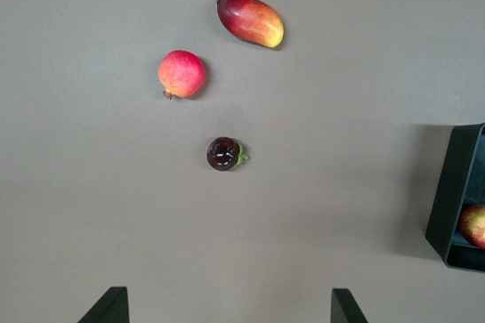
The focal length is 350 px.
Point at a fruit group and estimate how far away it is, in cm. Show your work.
Pixel: (246, 17)
Opposite edges: (217, 6), (283, 32)
Size in the image = sqrt((283 - 217)^2 + (32 - 6)^2) = 71 px
True size: about 11.8 cm
Depth = focal length * true size / size in the image = 350 * 11.8 / 71 = 58.2 cm
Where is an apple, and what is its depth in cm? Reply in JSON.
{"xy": [482, 225], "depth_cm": 58.4}
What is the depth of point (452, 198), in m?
0.574
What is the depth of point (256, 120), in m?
0.644
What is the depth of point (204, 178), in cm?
67.3
